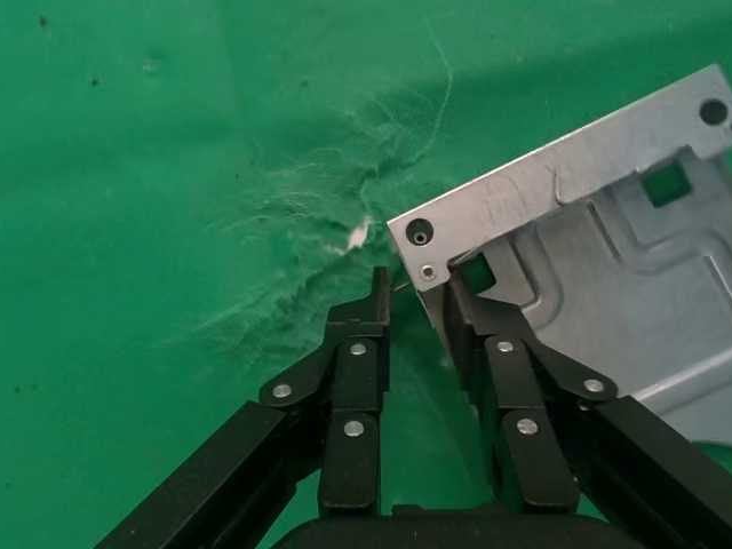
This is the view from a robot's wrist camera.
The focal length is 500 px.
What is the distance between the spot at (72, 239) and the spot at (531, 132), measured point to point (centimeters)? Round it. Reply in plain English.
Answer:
As the crow flies, the spot at (72, 239) to the spot at (531, 132) is 17 centimeters.
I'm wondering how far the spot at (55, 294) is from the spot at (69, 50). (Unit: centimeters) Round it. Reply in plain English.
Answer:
The direct distance between the spot at (69, 50) and the spot at (55, 294) works out to 9 centimeters.
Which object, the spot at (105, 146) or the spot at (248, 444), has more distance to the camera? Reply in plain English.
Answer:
Of the spot at (105, 146) and the spot at (248, 444), the camera is farther from the spot at (105, 146).
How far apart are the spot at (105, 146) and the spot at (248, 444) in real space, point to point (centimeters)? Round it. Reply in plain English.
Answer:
The vector from the spot at (105, 146) to the spot at (248, 444) has a length of 15 centimeters.
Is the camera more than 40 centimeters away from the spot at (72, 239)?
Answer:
No
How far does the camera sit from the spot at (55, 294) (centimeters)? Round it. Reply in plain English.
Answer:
The camera depth at the spot at (55, 294) is 18 centimeters.
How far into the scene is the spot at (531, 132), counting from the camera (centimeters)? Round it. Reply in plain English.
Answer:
Measured from the camera, the spot at (531, 132) is 18 centimeters away.
